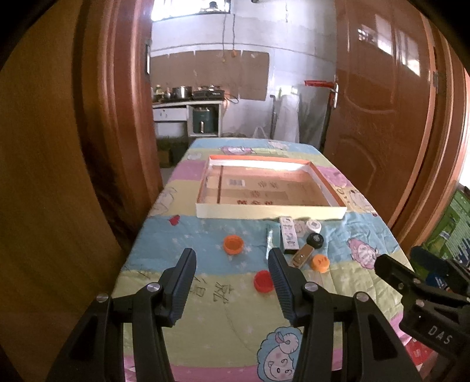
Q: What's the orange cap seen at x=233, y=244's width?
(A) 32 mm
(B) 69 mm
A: (A) 32 mm
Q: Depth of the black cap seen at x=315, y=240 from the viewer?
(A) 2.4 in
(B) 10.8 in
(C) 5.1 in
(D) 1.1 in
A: (B) 10.8 in
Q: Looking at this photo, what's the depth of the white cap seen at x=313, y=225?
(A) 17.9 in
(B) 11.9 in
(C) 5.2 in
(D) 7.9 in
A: (B) 11.9 in
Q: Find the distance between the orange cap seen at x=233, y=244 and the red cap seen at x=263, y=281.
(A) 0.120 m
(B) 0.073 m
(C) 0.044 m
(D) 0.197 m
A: (B) 0.073 m
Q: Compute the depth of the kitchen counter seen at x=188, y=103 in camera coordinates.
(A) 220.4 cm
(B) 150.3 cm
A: (B) 150.3 cm
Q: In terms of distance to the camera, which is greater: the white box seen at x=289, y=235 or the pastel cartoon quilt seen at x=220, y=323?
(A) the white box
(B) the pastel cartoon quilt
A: (A) the white box
